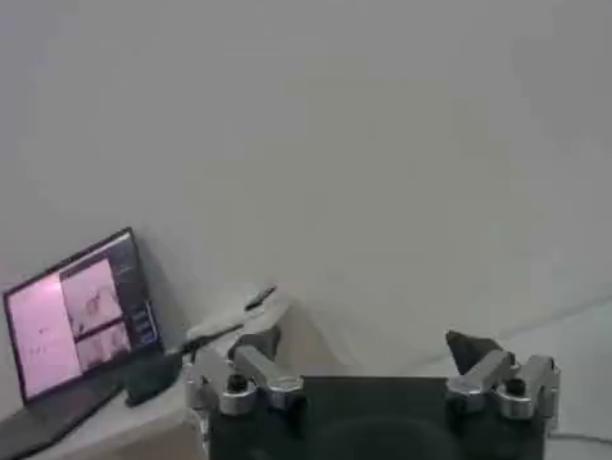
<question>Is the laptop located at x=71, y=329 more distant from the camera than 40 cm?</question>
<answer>yep</answer>
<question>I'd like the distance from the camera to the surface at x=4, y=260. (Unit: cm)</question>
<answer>About 96.4 cm from the camera.</answer>
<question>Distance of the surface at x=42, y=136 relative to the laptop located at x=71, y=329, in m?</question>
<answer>Just about 0.384 m.</answer>
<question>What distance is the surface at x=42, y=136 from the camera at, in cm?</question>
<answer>Looks like 87.5 cm.</answer>
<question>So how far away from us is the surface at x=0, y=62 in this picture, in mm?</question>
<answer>The depth is 869 mm.</answer>
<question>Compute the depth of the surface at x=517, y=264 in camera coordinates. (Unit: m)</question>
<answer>0.652 m from the camera.</answer>
